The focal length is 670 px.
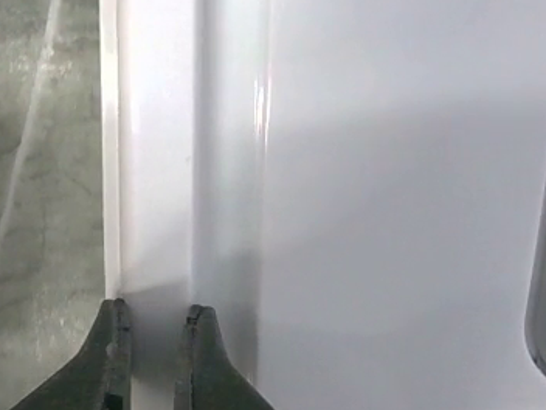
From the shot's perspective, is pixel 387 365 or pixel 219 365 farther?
pixel 387 365

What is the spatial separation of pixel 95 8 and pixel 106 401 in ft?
0.306

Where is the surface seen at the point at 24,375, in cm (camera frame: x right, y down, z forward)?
(-6.4, 4.4, 16.4)

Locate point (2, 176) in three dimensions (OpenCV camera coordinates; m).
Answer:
(-0.064, -0.007, 0.153)

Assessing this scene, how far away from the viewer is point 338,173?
15.1 centimetres

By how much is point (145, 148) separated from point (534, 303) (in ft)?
0.307

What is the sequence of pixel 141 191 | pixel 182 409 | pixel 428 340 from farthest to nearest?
pixel 428 340 → pixel 141 191 → pixel 182 409

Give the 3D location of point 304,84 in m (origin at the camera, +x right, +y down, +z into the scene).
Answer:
(0.006, -0.025, 0.146)

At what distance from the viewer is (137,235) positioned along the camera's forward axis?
0.140 meters

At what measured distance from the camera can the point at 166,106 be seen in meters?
0.136

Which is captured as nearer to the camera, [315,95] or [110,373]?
[110,373]

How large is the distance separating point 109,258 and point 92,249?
0.017 m

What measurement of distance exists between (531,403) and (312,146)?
80 millimetres

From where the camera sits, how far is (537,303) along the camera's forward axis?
0.158m

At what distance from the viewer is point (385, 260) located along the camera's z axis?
0.155 meters

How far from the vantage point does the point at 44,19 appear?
0.146 meters

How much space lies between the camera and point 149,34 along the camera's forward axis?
13.3cm

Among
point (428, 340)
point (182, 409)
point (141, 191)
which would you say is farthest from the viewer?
point (428, 340)

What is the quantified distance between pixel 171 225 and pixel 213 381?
0.170 feet

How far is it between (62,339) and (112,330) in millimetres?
55

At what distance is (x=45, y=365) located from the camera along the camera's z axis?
0.164 metres

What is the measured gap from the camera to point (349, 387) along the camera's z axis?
162 mm

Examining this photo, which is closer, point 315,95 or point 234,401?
point 234,401
